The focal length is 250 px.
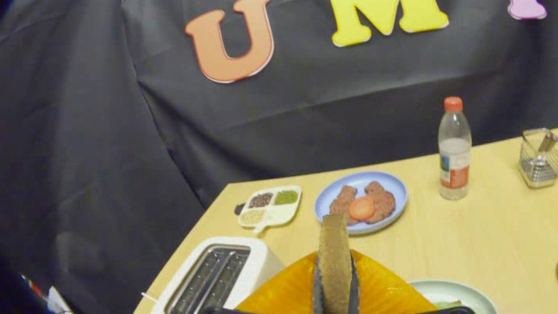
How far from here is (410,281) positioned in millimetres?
288

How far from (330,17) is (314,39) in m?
0.094

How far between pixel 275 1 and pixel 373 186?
0.704m

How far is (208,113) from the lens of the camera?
0.868 metres

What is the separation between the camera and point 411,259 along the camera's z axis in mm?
350

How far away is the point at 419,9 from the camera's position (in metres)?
0.519

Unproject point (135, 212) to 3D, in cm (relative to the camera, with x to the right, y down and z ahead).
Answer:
(-55.4, 23.9, 79.7)

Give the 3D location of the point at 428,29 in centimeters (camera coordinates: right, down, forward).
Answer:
(41.4, -43.5, 54.1)

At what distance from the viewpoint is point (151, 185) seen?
0.866m

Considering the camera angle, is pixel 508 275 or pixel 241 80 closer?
pixel 508 275

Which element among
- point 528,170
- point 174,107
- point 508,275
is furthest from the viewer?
point 174,107

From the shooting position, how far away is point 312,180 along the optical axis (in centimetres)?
73.1

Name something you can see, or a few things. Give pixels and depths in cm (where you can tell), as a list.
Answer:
- small divided dish (269, 205): 64.2 cm
- wire basket (541, 157)
- water bottle (455, 150)
- pale green plate (466, 297): 21.4 cm
- wooden table (504, 231): 28.4 cm
- blue plate (400, 198): 48.4 cm

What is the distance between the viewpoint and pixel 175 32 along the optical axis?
76.2 centimetres

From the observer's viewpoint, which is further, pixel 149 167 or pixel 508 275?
pixel 149 167

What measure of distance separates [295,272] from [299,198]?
51.7cm

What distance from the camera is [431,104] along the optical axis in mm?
642

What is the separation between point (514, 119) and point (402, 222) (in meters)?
0.617
